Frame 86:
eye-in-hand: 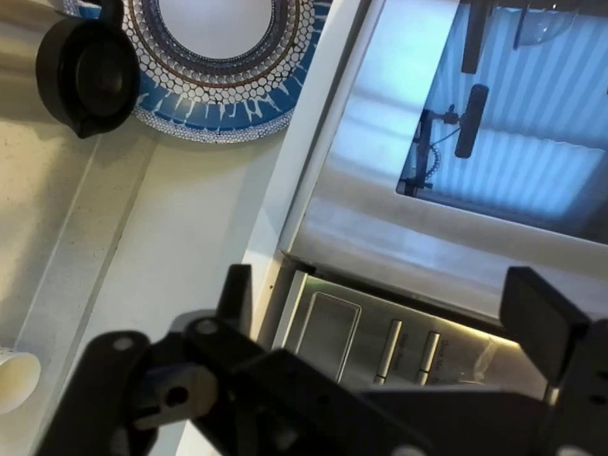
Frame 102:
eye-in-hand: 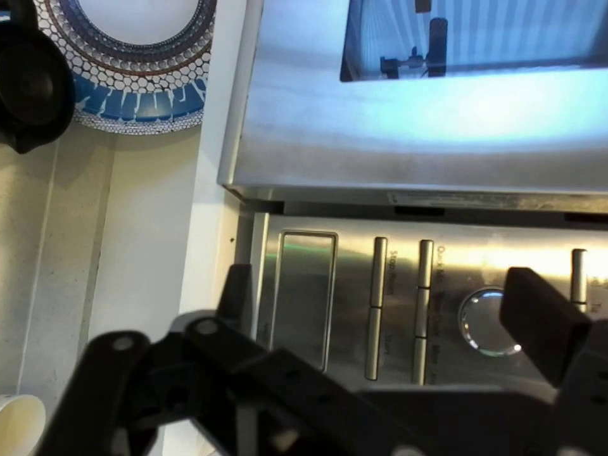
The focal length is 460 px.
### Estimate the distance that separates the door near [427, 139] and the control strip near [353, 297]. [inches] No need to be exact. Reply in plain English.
It's about 3 in.

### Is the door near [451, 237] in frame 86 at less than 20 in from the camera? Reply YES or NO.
YES

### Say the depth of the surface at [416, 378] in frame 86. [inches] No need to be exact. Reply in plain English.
The surface at [416, 378] in frame 86 sits about 10 in away.

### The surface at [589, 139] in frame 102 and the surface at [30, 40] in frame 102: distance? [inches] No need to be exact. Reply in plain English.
Close to 21 in.

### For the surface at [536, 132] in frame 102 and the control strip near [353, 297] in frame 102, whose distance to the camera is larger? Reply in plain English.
The control strip near [353, 297] in frame 102, I'd say.

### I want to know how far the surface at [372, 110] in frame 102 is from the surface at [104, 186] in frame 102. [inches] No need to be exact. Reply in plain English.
roughly 25 in

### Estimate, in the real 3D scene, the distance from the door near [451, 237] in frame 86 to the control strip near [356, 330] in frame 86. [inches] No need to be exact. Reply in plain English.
I get 3 in.

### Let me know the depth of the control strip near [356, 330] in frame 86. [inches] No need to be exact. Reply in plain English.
I'd say 11 in.

